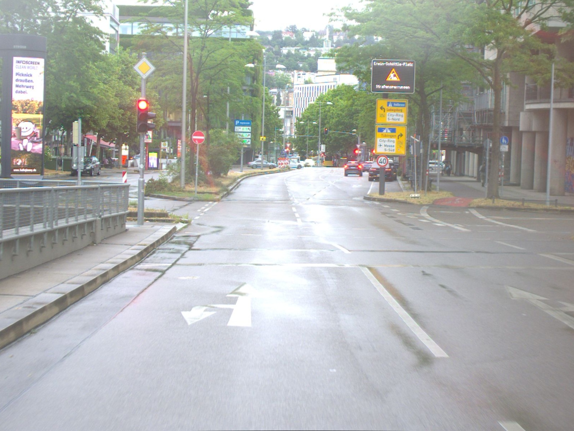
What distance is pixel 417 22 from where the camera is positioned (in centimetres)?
5108

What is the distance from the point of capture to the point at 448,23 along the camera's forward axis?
53.2 m

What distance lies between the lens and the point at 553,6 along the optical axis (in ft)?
205

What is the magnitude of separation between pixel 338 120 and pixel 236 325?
4742 centimetres

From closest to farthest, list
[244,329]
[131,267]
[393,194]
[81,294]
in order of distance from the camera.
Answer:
[244,329]
[81,294]
[131,267]
[393,194]

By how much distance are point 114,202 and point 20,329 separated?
13.1 metres

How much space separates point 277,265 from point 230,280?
3261 millimetres

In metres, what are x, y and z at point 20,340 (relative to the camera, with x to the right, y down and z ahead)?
(-2.44, 1.13, 11.26)

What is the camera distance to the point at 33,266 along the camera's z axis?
17020mm

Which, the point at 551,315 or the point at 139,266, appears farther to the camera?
the point at 139,266

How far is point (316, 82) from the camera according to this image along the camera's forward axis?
59.5m

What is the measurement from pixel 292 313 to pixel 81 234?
7786 mm

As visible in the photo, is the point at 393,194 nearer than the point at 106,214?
No

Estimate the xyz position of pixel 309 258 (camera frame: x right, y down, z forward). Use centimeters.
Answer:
(40, 75, 2205)

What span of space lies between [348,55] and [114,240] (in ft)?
128

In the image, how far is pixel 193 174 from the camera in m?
62.4

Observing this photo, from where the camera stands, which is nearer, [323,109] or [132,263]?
[132,263]

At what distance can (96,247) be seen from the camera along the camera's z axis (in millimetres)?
22275

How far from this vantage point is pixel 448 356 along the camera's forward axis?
10.9m

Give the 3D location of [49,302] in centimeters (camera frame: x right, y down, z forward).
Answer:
(-255, 92, 1321)

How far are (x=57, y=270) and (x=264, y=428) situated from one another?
10.2 metres

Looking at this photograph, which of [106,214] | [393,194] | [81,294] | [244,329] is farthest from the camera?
[393,194]

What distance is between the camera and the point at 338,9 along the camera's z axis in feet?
210
